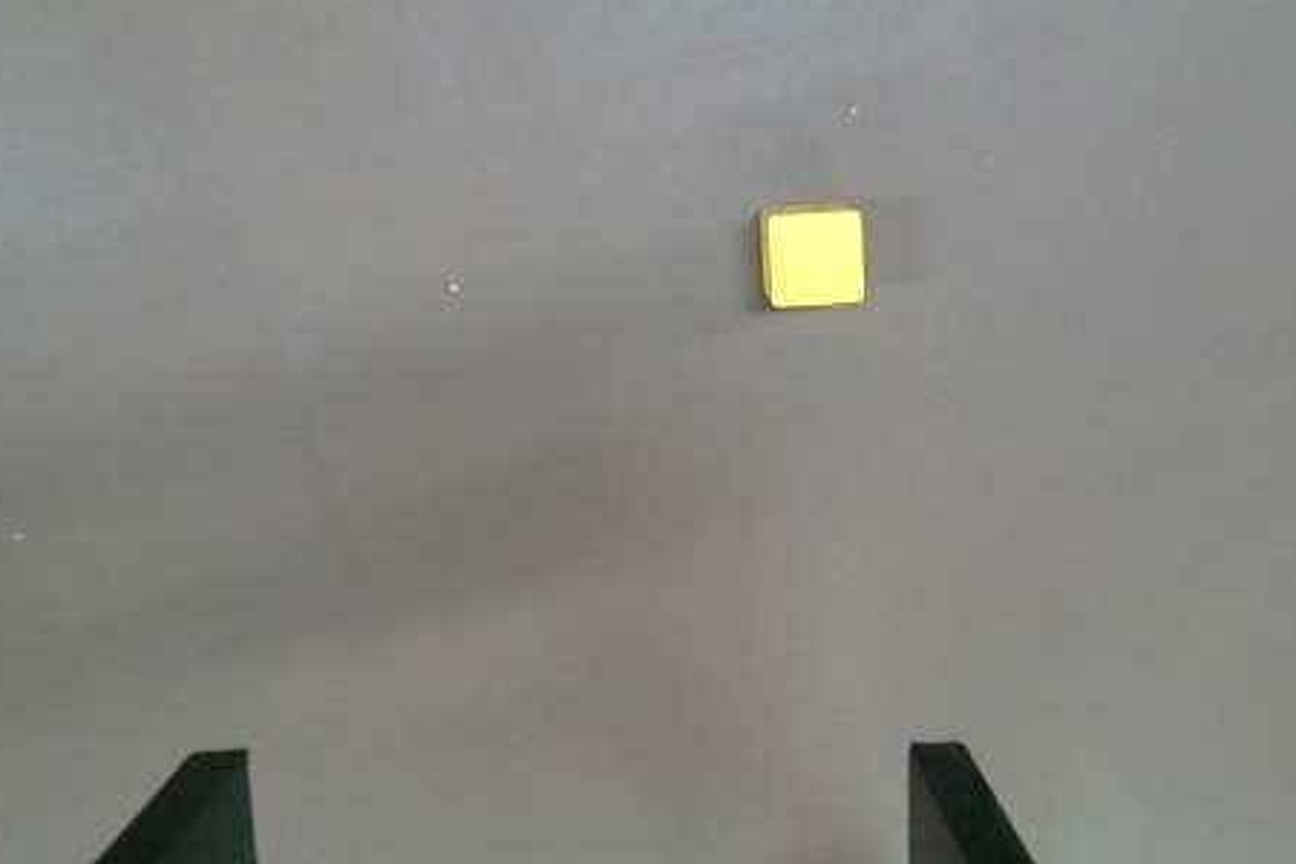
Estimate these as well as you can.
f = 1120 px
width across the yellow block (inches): 2.2
